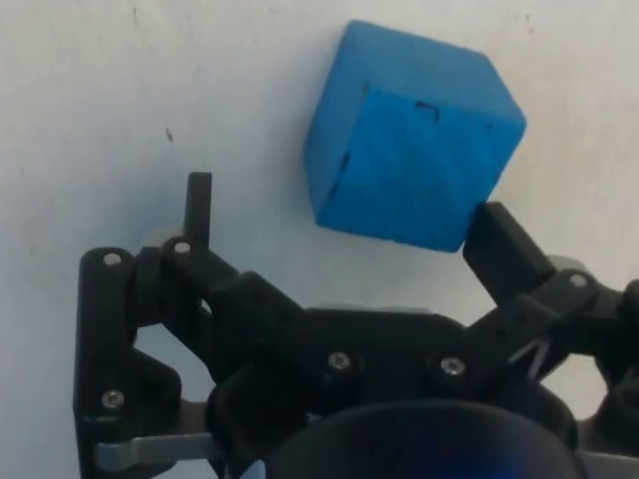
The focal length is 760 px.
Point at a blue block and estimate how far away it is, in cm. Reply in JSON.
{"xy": [415, 136], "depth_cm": 22.1}
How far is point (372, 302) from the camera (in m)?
0.328
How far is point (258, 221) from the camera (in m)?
0.300
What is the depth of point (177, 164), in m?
0.283
